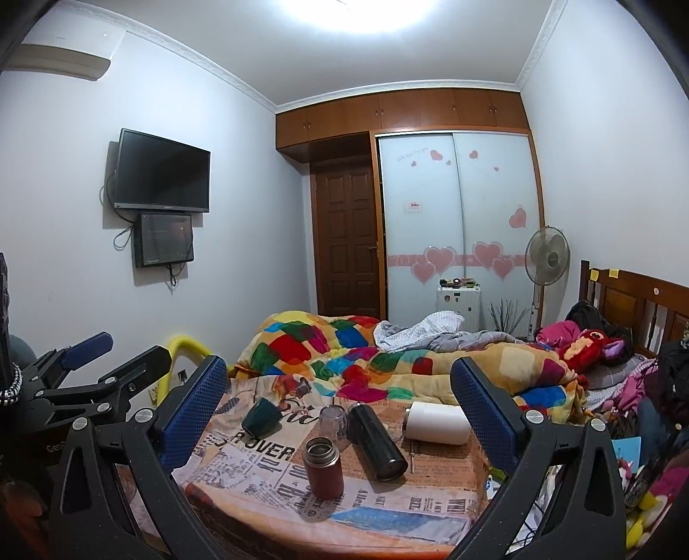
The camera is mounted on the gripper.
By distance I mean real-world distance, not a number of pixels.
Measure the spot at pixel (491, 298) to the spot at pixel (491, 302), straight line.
It comes to 0.04m.
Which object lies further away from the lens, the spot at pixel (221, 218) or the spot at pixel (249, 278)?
Looks like the spot at pixel (249, 278).
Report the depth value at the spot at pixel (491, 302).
About 2.08m from the camera.
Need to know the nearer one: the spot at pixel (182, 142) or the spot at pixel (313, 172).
the spot at pixel (182, 142)
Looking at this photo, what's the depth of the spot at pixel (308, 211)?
3.20m from the camera.
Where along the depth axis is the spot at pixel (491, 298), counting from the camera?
2.07m from the camera.
